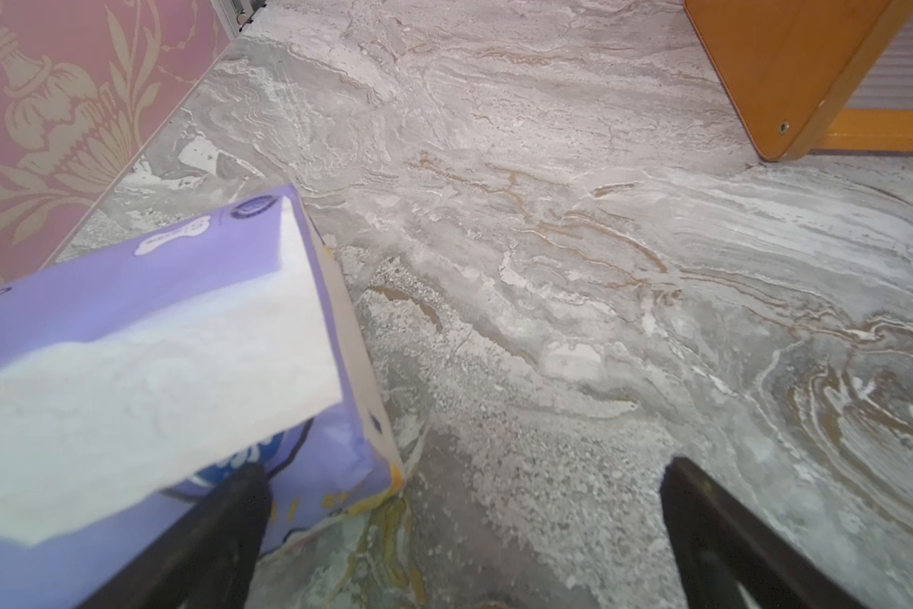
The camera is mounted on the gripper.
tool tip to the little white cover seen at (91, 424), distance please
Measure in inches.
Around 3 in, I'd say.

